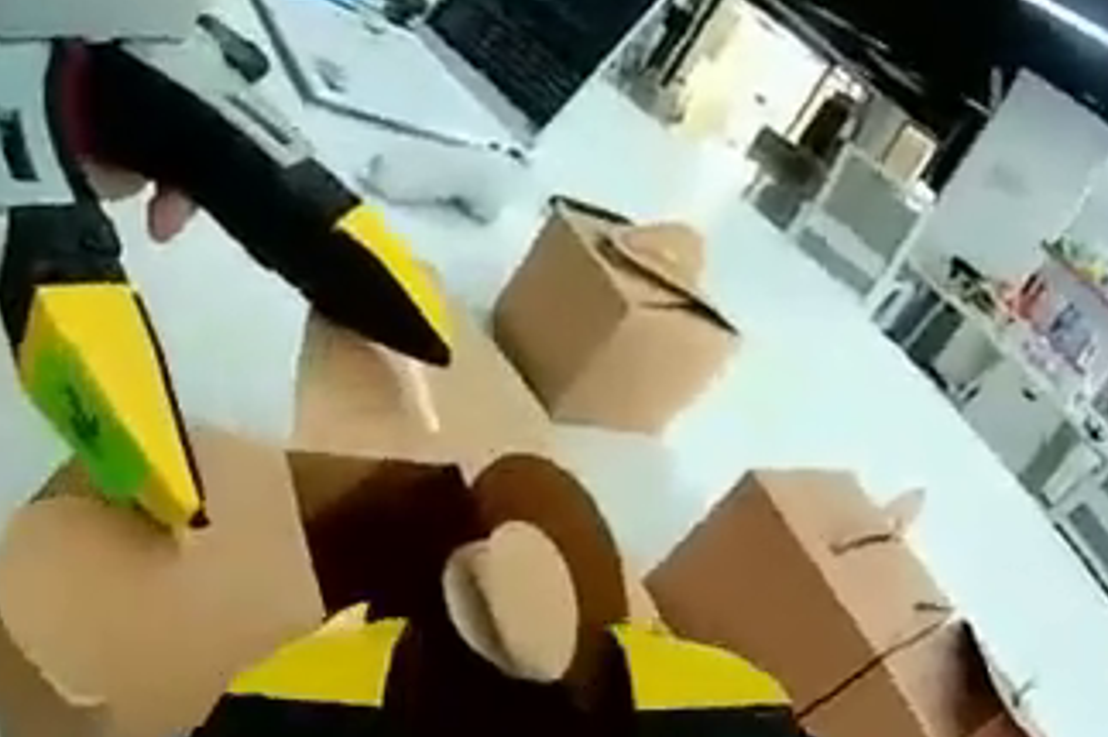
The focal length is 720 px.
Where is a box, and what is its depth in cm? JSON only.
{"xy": [605, 323], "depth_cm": 36.5}
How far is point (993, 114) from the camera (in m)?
4.212
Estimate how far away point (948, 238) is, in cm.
430.6
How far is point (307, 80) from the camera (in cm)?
60.0
